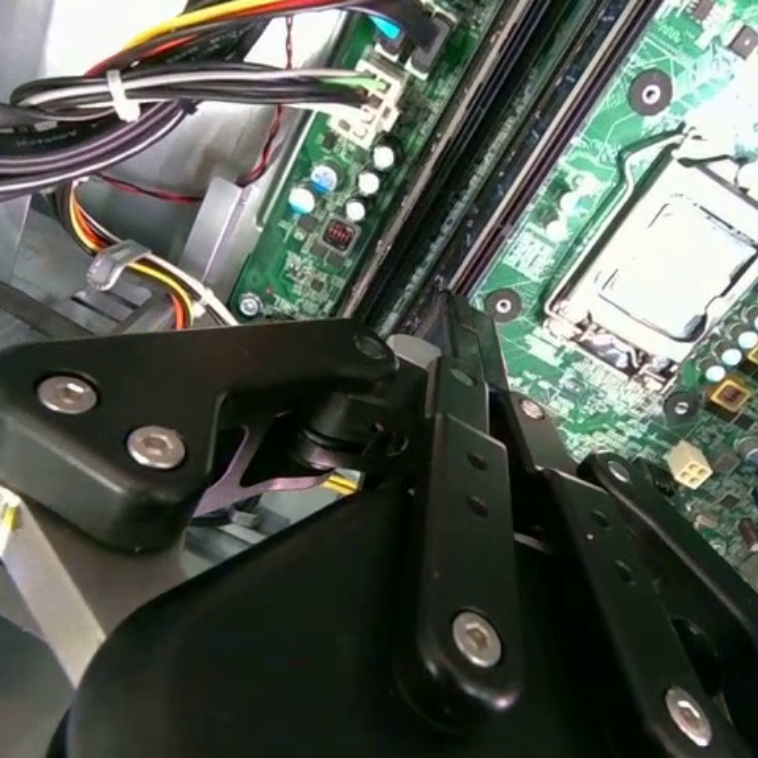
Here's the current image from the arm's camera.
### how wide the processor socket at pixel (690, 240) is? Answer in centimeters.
5.6

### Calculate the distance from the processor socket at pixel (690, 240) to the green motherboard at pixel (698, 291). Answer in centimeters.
1.7

